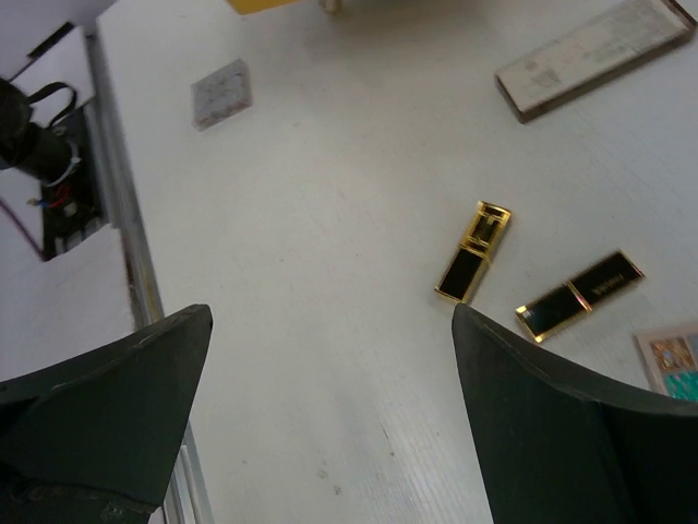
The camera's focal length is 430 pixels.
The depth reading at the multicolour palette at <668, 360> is 24.9 cm.
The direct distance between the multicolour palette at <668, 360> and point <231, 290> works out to 33.2 cm.
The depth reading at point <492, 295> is 30.2 cm.
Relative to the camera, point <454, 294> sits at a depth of 29.1 cm.
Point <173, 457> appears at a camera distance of 12.0 cm.
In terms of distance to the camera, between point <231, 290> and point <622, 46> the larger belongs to point <231, 290>.
